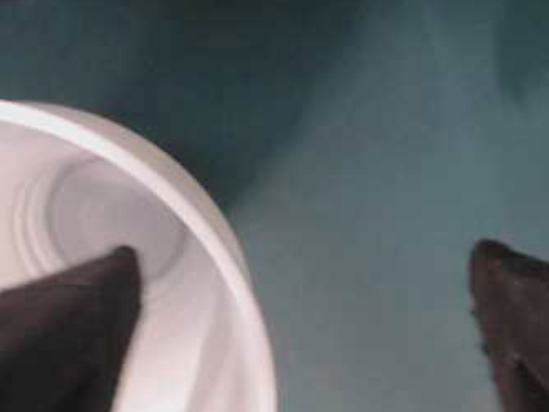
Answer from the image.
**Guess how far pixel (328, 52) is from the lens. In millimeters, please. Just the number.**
204

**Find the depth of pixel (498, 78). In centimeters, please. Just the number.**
20.3

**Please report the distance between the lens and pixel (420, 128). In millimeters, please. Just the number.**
207

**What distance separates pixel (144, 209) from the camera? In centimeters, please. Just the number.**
21.6

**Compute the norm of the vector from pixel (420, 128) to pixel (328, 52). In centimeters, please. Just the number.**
2.3

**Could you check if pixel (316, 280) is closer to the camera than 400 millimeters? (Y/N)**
Y

